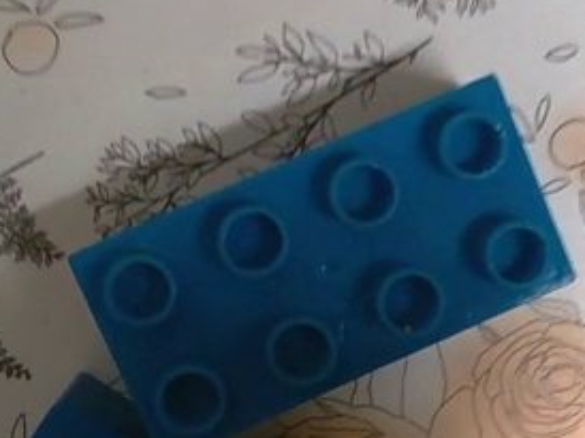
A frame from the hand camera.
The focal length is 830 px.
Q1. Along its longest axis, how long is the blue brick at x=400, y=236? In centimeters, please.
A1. 6.2 cm

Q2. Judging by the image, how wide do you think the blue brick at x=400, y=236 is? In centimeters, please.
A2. 3.1 cm

